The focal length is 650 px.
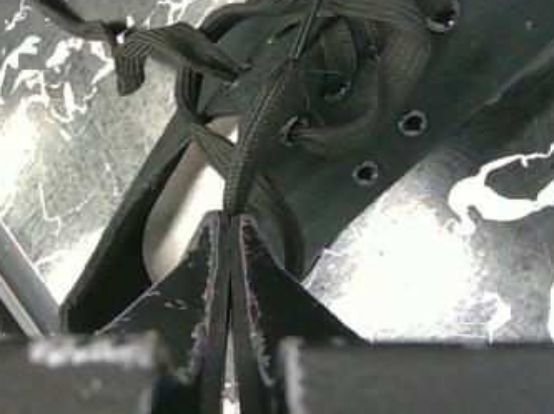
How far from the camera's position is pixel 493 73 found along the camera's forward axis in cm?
17.2

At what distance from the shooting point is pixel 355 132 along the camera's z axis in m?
0.166

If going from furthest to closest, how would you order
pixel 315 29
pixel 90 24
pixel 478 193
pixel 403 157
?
pixel 90 24 > pixel 478 193 > pixel 403 157 > pixel 315 29

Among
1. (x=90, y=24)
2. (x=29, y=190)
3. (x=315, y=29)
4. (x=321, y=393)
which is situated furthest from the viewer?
(x=29, y=190)

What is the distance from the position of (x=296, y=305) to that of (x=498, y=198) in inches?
5.54

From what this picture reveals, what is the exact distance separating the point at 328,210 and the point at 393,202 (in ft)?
0.145

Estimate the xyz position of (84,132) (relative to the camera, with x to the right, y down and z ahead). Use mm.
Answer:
(-85, -33, 282)

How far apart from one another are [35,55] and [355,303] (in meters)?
0.177

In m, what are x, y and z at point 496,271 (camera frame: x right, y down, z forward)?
(0.071, 0.021, 0.220)

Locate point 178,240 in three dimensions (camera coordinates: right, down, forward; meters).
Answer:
(-0.031, 0.010, 0.203)

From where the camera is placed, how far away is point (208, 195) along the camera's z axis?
185 mm

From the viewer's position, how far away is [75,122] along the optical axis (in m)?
0.283

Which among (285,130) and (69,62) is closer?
(285,130)

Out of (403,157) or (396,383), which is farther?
(403,157)

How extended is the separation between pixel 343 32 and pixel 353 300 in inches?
4.48

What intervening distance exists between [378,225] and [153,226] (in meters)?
0.080

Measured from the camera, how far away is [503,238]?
0.217 meters

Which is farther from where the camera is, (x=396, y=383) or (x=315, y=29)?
(x=315, y=29)

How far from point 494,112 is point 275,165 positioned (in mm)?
80

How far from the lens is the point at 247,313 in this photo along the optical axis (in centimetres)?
9.1

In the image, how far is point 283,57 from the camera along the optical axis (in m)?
0.164

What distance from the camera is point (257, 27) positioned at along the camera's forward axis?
0.572 feet

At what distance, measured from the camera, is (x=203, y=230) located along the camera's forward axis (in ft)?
0.423
